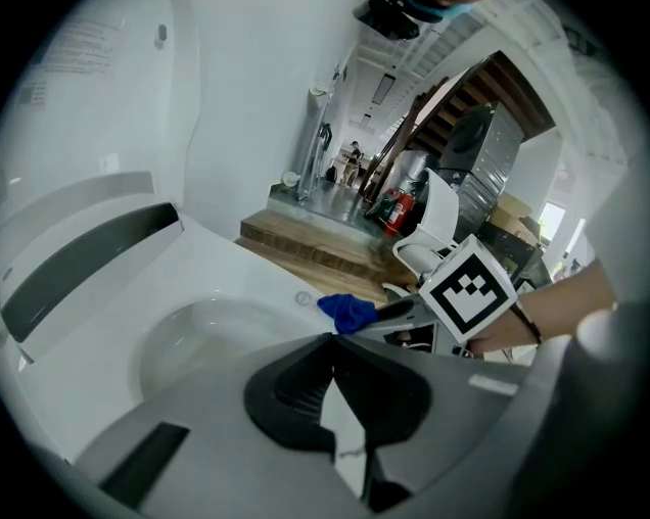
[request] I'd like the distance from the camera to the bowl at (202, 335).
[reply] 0.277 metres
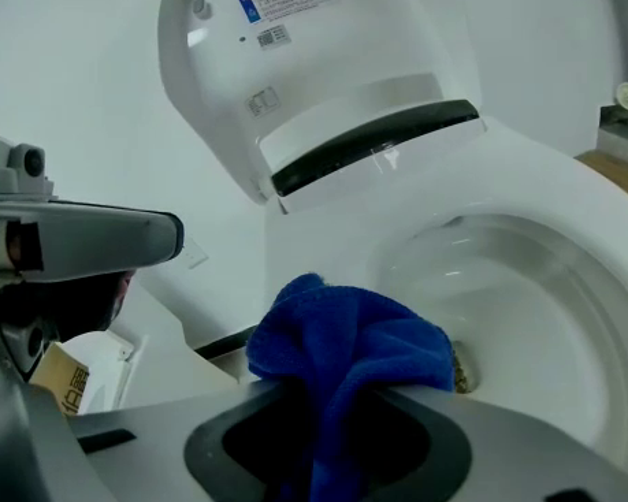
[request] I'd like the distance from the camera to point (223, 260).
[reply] 0.591 metres
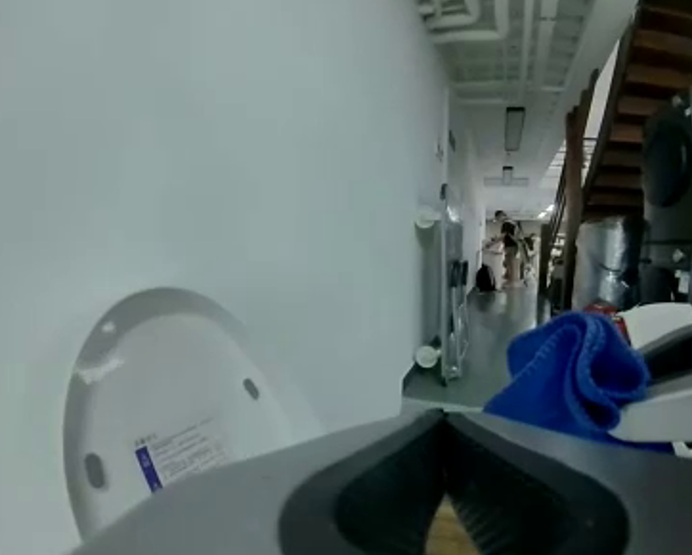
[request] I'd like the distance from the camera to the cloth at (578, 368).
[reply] 0.101 metres
